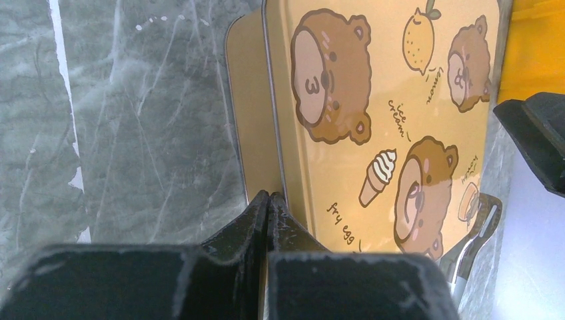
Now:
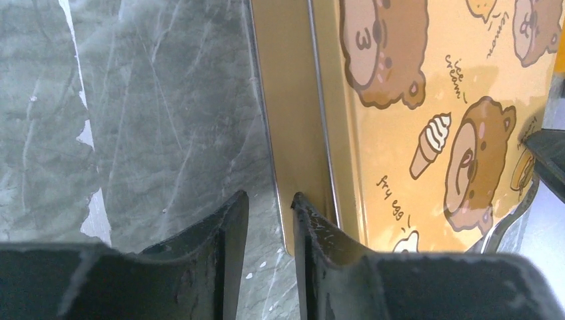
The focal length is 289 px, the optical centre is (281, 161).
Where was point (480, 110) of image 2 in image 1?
[424, 147]
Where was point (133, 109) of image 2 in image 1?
[120, 156]
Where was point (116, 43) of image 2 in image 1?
[107, 101]
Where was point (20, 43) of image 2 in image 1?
[25, 105]
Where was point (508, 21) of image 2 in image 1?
[443, 74]
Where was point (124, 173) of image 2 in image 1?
[111, 212]
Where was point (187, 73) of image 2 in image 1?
[169, 123]
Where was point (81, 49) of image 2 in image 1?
[76, 107]
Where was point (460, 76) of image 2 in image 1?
[402, 118]
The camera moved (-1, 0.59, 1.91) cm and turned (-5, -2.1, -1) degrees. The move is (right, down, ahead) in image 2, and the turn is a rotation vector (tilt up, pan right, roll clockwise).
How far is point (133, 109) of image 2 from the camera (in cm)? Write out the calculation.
Match in image 1: (120, 156)
Lens distortion: small
Corrected for the turn = (120, 156) rotated by (5, 2.1, 1) degrees = (133, 128)
Parallax in y = 128 − 109 = 19 px
Pixels from centre = 128 − 161 = -33 px
Depth = (focal length × move down − pixels from centre × move ahead) / parallax = (289 × 0.59 − (-33) × 1.91) / 19 = (170.51 − (-63.03)) / 19 = 233.54 / 19 = 12.3 cm
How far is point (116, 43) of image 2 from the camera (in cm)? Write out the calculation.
Match in image 1: (107, 101)
Lens distortion: small
Corrected for the turn = (107, 101) rotated by (5, 2.1, 1) degrees = (119, 73)
Parallax in y = 73 − 43 = 30 px
Pixels from centre = 73 − 161 = -88 px
Depth = (focal length × move down − pixels from centre × move ahead) / parallax = (289 × 0.59 − (-88) × 1.91) / 30 = (170.51 − (-168.08)) / 30 = 338.59 / 30 = 11.3 cm
